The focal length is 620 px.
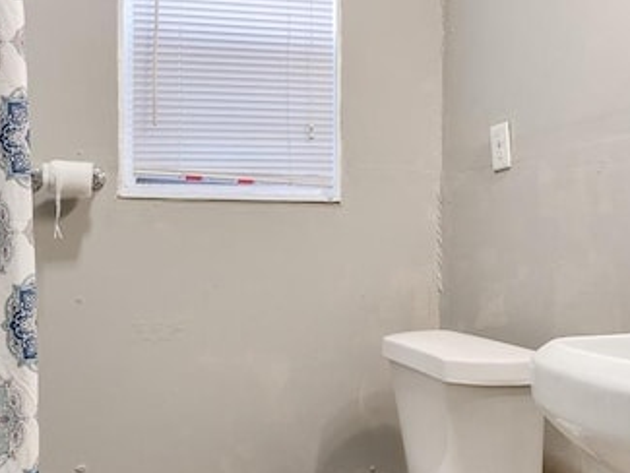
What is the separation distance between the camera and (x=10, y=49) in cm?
94

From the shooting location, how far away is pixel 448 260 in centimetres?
170

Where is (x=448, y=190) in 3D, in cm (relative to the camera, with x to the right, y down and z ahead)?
(35, -12, 170)

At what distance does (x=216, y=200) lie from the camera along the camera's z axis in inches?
61.3

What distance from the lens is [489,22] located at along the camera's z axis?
154 centimetres

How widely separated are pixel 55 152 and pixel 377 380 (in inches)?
39.7

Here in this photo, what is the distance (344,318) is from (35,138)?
0.90 metres

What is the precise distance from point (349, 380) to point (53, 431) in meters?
0.75

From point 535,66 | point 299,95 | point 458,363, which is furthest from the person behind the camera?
point 299,95

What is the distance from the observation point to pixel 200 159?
1.56 m

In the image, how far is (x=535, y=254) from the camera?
1384 mm

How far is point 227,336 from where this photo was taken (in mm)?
1570

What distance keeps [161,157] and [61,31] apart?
1.25 ft

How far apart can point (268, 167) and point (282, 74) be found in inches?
9.7

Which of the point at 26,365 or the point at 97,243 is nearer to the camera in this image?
the point at 26,365

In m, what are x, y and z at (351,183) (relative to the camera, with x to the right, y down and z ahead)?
(0.09, -0.14, 1.66)

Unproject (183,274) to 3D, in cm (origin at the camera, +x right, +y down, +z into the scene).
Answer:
(-33, 9, 154)

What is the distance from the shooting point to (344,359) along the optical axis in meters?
1.66

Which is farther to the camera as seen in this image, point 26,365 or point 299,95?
point 299,95

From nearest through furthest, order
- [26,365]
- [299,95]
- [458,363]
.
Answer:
[26,365] < [458,363] < [299,95]

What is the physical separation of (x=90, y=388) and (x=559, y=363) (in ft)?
3.75

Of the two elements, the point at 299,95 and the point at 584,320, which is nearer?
the point at 584,320

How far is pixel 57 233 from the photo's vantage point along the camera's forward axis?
4.67 ft
